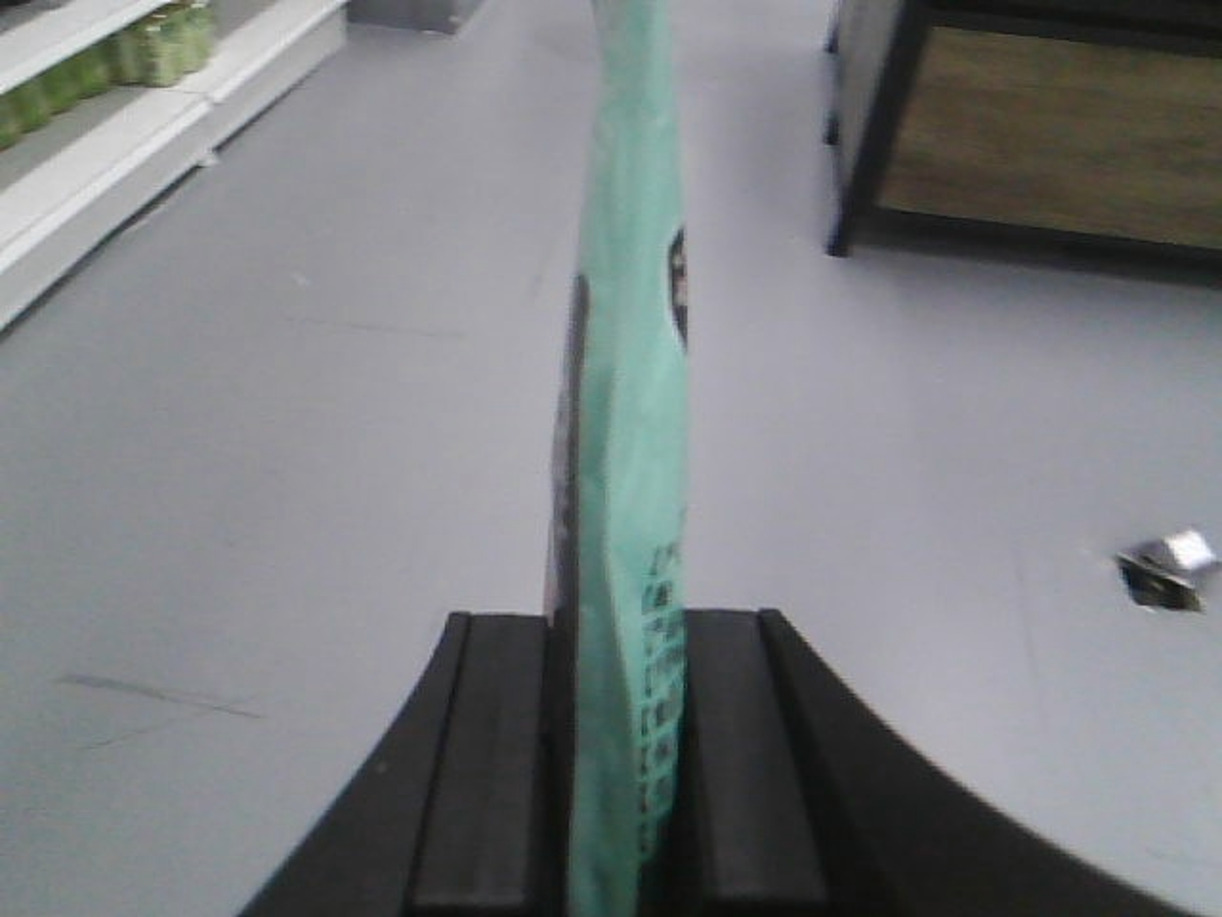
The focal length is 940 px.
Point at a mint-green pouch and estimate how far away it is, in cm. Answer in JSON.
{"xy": [621, 444], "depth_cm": 10.4}
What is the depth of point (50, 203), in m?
1.771
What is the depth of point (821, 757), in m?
0.096
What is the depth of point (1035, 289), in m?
2.085
